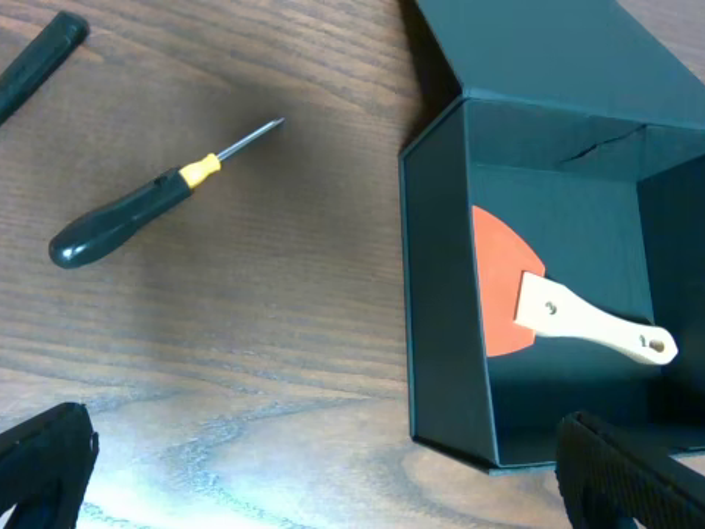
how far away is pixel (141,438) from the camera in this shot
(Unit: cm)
24.2 centimeters

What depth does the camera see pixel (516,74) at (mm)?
265 millimeters

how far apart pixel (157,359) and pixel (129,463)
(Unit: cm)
5.4 centimeters

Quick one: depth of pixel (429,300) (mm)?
272 millimeters

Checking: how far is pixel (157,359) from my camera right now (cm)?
25.1 centimeters

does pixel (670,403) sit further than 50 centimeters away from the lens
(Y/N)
N

